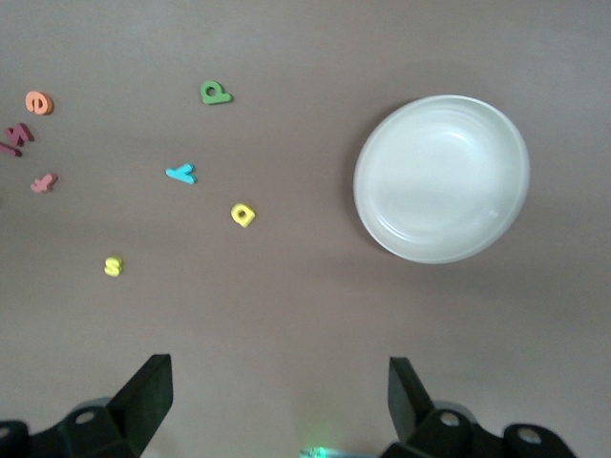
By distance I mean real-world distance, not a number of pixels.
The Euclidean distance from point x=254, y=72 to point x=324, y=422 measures 52.3 cm.
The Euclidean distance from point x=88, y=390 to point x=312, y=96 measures 56.6 cm.
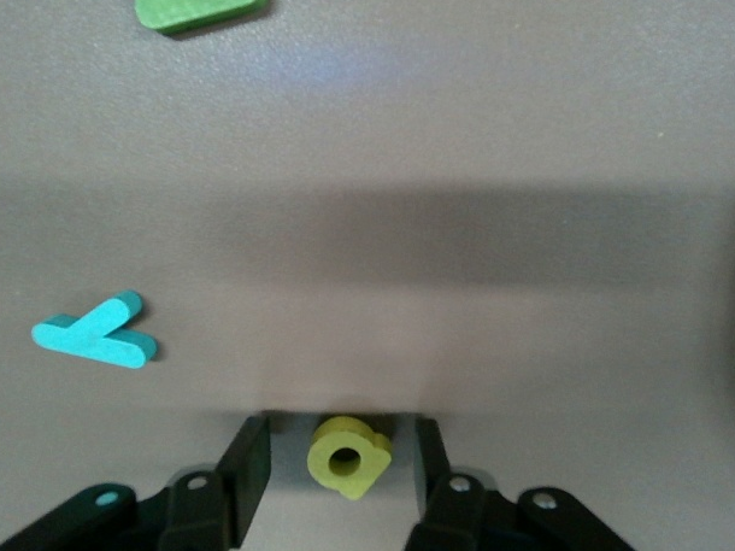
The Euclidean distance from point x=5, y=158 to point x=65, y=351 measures 5.9 cm.
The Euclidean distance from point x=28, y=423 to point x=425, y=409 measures 13.8 cm.
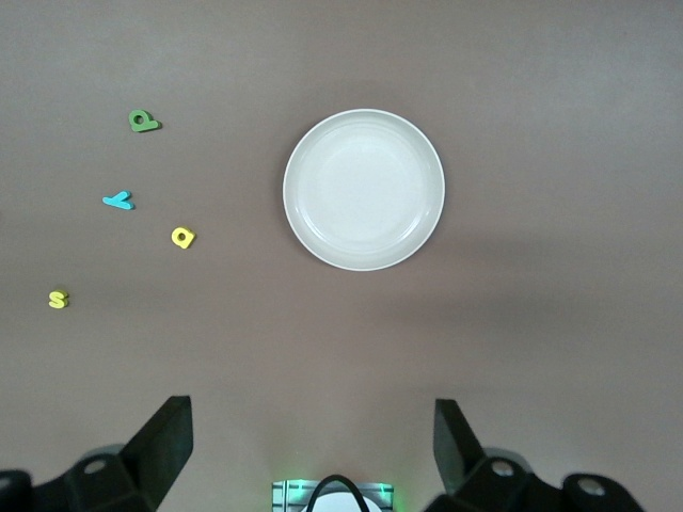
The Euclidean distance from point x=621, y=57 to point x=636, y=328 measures 36.5 cm.
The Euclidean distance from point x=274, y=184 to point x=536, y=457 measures 57.9 cm.
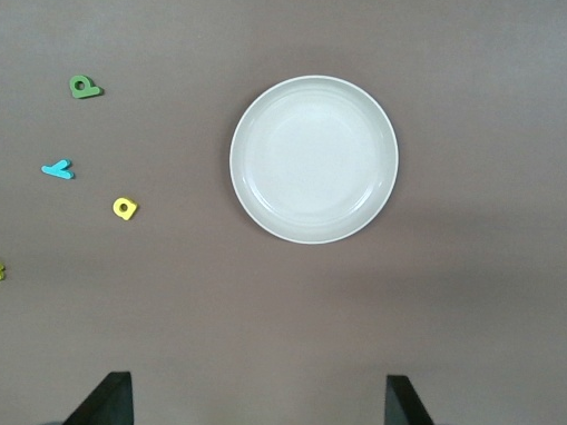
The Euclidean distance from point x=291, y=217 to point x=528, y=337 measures 37.7 cm.
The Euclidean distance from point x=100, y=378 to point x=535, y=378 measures 62.5 cm.
